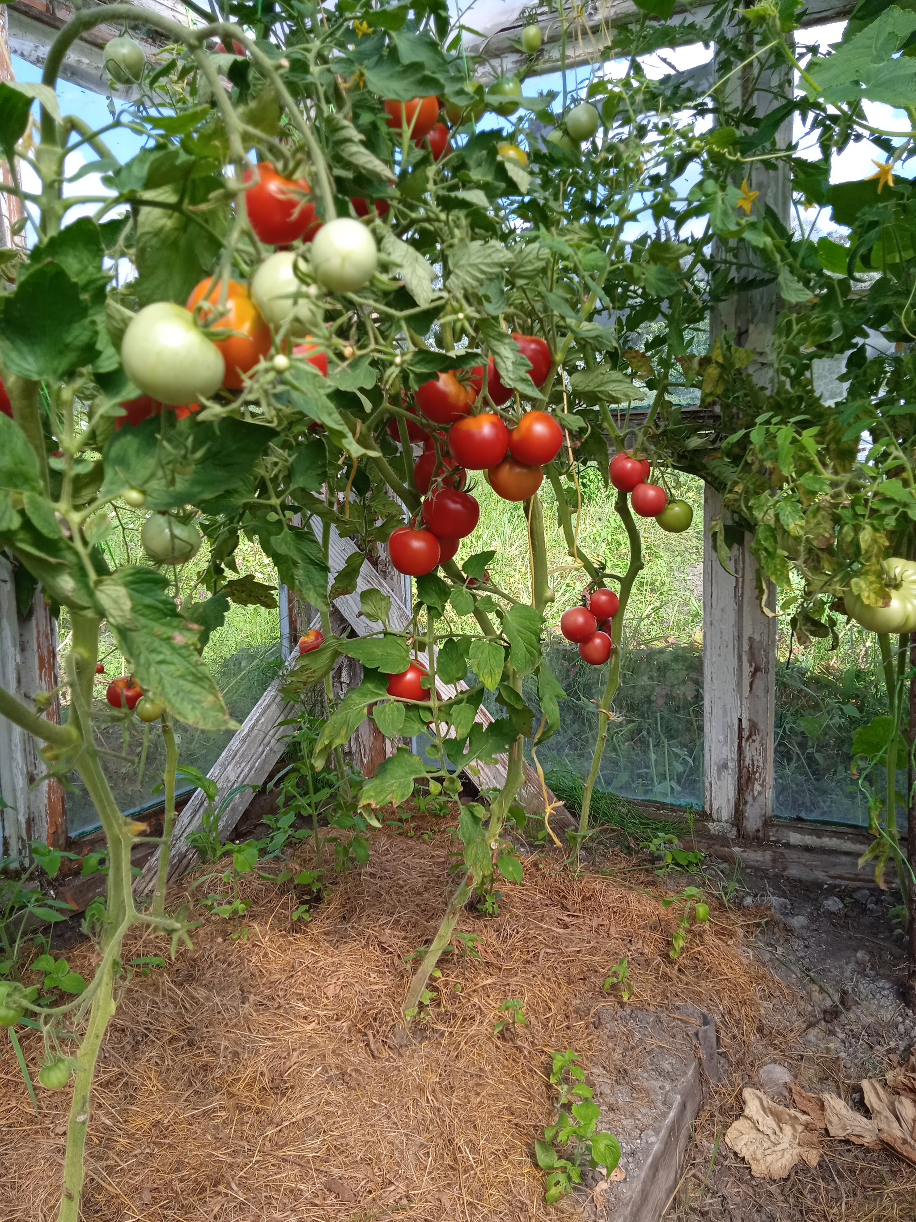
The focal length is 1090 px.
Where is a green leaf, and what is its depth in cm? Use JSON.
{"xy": [167, 653], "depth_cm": 66.6}
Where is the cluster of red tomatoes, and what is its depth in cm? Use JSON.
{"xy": [472, 453], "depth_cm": 109.8}
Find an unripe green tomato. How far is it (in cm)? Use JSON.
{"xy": [285, 295], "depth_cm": 56.8}
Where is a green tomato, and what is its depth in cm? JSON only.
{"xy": [171, 356], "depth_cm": 54.9}
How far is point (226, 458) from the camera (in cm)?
69.1
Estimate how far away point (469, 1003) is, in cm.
156.5
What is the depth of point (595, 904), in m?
1.898
